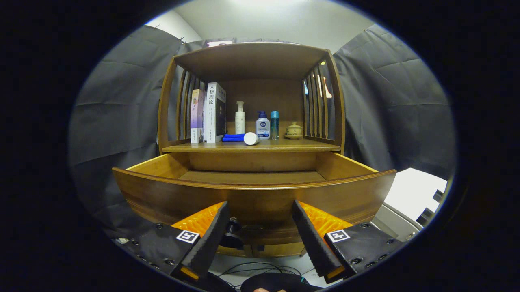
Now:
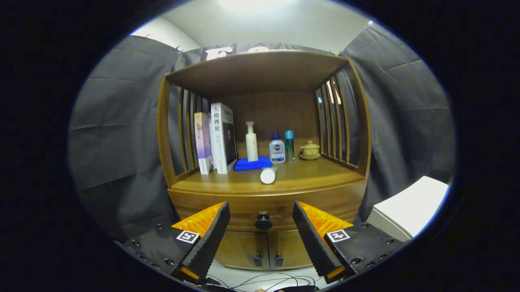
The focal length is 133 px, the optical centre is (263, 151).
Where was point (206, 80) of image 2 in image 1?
[207, 63]
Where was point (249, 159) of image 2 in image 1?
[237, 133]
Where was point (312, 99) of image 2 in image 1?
[299, 87]
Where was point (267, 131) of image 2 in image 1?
[255, 110]
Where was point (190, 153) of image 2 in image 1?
[184, 125]
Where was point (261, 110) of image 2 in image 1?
[251, 94]
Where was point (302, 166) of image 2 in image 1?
[284, 141]
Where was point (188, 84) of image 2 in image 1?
[190, 67]
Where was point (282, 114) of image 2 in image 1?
[271, 99]
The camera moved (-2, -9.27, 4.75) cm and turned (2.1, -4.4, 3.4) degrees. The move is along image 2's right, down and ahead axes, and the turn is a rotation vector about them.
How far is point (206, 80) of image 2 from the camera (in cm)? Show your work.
In image 1: (207, 63)
Lens distortion: too large to triangulate
Depth ~ 36.4 cm
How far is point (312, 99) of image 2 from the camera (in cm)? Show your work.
In image 1: (299, 87)
Lens distortion: too large to triangulate
Depth ~ 58.3 cm
